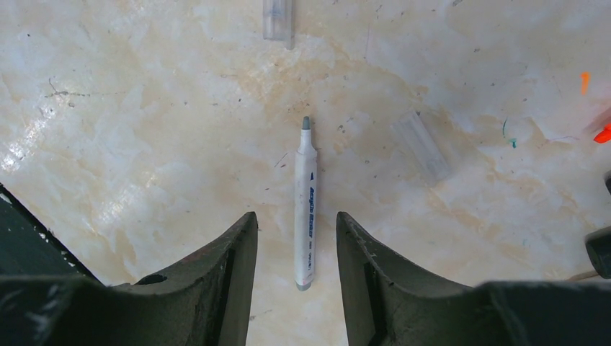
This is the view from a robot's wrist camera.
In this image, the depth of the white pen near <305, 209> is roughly nineteen centimetres.
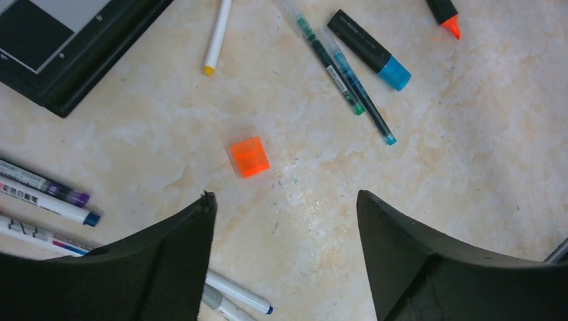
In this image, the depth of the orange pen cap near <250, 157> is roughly twenty-five centimetres.
